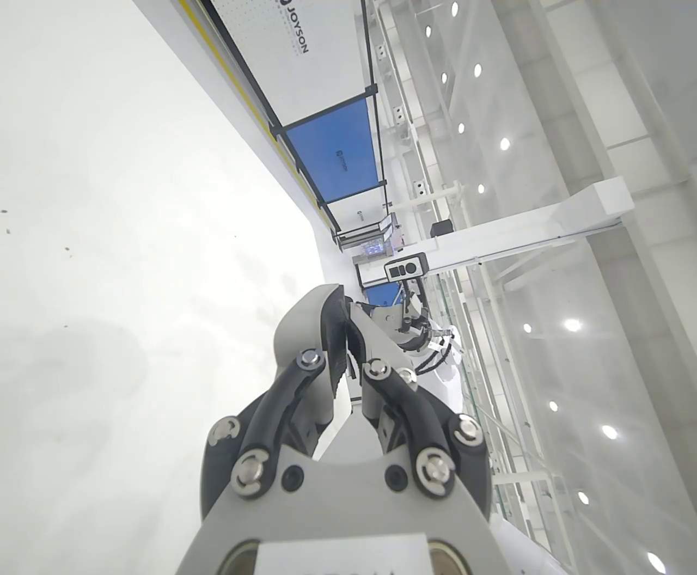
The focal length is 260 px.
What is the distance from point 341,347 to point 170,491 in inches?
7.33

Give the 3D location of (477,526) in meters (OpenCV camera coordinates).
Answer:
(0.028, 0.047, 0.051)

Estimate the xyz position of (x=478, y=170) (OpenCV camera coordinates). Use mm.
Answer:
(2220, -2216, 4066)

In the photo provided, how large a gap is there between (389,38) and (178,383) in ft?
22.26

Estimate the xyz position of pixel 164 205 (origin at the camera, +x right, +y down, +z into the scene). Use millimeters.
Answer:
(-178, -96, 240)

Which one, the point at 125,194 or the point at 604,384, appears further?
the point at 604,384

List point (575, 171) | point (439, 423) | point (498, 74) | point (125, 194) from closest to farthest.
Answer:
1. point (439, 423)
2. point (125, 194)
3. point (575, 171)
4. point (498, 74)

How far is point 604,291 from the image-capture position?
2641mm

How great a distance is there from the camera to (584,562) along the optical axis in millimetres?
3264

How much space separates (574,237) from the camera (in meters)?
2.63

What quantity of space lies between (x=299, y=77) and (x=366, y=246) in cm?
245.9

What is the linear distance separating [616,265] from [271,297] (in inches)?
145.08

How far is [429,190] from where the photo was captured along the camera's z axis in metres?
4.64

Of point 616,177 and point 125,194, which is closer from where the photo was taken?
point 125,194

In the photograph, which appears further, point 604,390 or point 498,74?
point 498,74

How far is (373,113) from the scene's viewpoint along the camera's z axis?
211.0cm

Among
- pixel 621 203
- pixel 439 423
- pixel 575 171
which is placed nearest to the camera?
pixel 439 423

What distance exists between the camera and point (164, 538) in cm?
16.5

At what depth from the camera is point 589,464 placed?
3.09 meters

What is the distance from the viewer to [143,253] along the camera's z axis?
20.8cm

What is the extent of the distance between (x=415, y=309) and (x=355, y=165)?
8.907ft

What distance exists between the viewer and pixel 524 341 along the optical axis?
13.008ft

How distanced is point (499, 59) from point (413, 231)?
8.095ft
